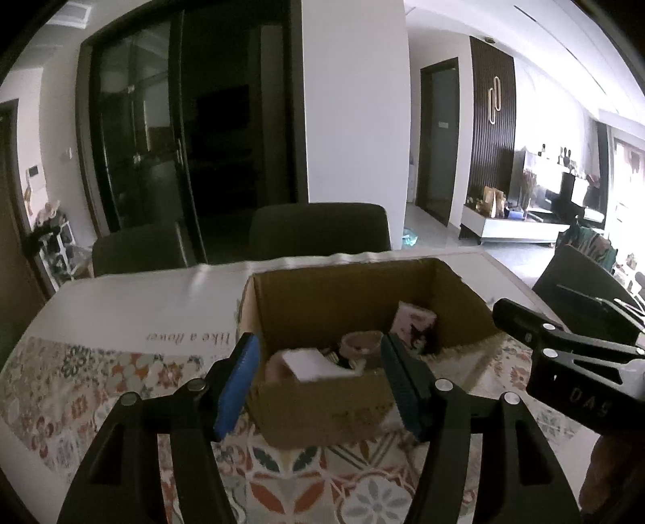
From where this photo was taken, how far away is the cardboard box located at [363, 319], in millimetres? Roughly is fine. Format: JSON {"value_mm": 318}
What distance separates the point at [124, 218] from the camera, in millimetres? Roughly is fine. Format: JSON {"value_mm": 1353}
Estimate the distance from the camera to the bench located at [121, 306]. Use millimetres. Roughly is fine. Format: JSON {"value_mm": 451}
